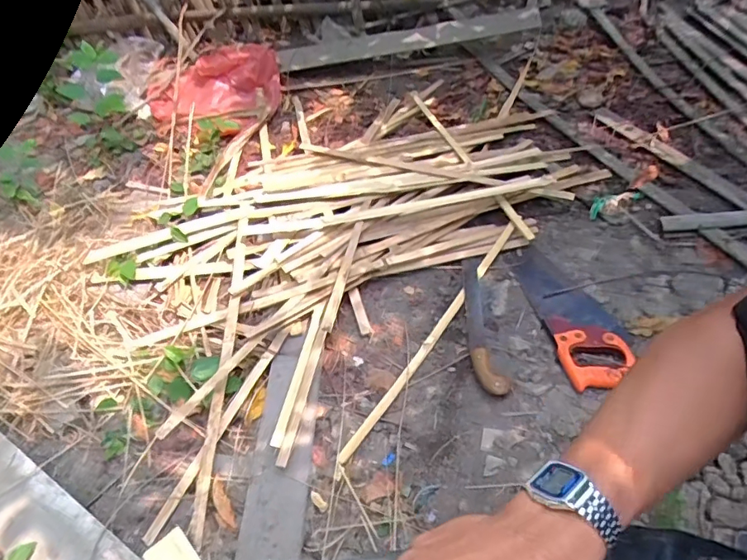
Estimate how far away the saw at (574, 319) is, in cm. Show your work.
Edges: (531, 245), (606, 389)
Real size ≈ 29.9 cm
Size in the image = √((606 - 531)² + (389 - 245)²) = 162 px
Focal length ≈ 520 px
Distance = focal length · real size / size in the image = 520 · 29.9 / 162 = 96.0 cm
